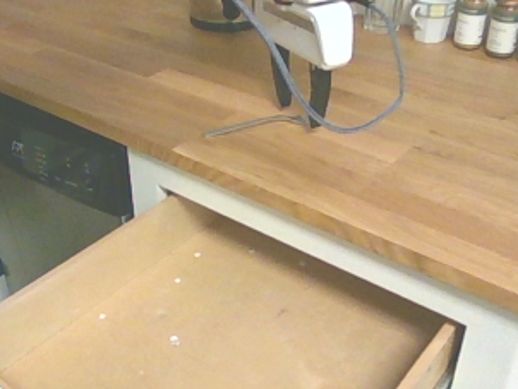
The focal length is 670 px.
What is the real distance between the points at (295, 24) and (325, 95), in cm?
9.7
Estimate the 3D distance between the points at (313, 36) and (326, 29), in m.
0.033
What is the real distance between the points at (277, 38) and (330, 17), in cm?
13.5
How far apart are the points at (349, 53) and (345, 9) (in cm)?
5.2
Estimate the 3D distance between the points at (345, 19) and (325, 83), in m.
0.096
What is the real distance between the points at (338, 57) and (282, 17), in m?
0.117
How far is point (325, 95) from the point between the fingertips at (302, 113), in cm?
7.1
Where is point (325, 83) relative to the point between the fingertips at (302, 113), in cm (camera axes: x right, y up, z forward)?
1.9, 3.1, -7.7
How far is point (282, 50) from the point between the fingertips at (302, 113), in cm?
9.2
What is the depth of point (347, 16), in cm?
77.5
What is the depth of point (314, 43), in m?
0.800
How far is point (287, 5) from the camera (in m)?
0.824
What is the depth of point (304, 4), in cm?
78.1
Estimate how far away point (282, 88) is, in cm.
93.9
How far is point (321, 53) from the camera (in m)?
0.790
